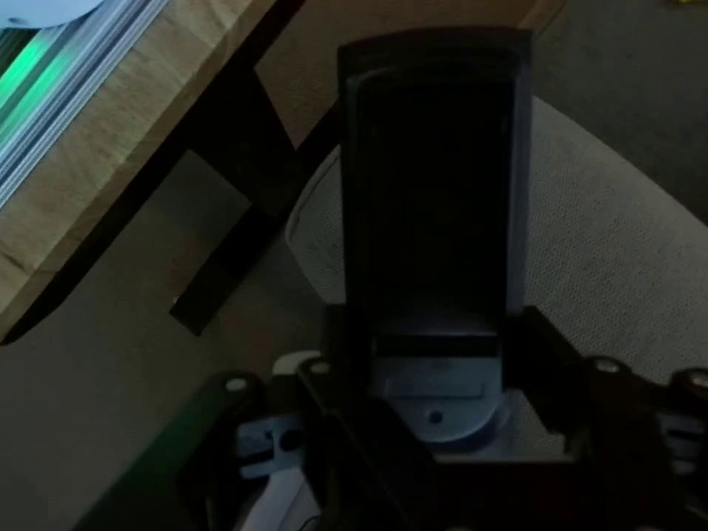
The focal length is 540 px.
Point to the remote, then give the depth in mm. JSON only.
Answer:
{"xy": [438, 198], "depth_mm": 149}

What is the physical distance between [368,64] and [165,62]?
32.1 centimetres

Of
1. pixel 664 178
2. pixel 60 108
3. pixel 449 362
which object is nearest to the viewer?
pixel 449 362

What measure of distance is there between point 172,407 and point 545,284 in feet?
2.993

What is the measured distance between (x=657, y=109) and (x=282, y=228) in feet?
2.145

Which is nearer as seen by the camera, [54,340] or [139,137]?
[139,137]

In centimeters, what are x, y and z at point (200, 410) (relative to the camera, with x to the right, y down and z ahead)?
(-3.1, 2.9, 10.7)

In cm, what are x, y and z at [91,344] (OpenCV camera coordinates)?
(-55.5, 16.8, 112.1)

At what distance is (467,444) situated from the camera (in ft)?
0.538

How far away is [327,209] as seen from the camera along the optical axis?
44.0 centimetres

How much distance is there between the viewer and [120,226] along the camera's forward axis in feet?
1.611

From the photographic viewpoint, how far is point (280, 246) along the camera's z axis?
109.7 centimetres

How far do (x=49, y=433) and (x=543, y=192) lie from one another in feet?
3.726

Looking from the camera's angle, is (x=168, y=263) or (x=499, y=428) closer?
(x=499, y=428)

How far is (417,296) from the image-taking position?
0.155m

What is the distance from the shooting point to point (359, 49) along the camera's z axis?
14.7 cm

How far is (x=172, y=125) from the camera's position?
1.421 ft

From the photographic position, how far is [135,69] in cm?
41.0
